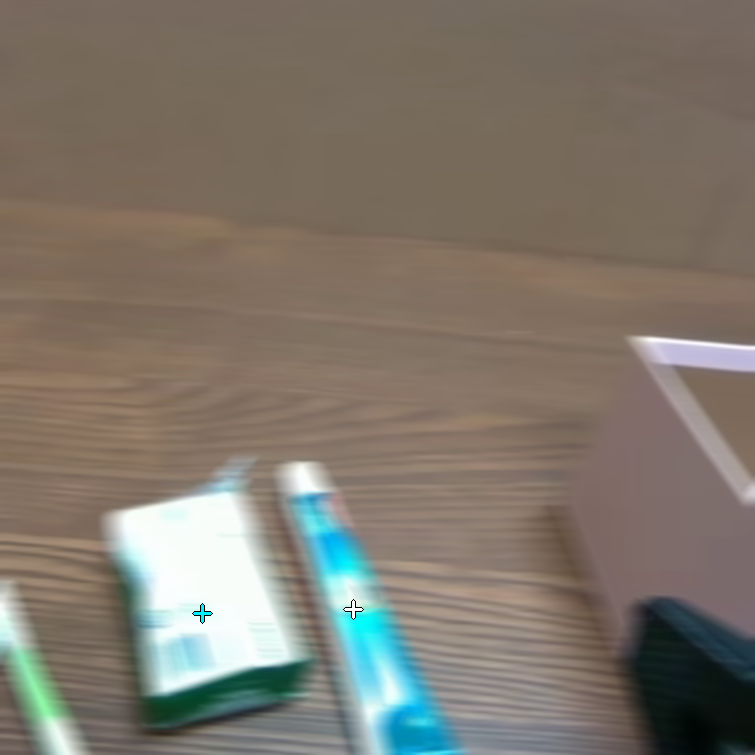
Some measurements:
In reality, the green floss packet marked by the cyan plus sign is 5.4cm wide.
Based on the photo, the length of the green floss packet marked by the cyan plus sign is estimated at 8.7cm.
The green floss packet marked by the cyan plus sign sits 24.3cm from the camera.
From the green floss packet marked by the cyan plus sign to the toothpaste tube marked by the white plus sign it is 6.1cm.
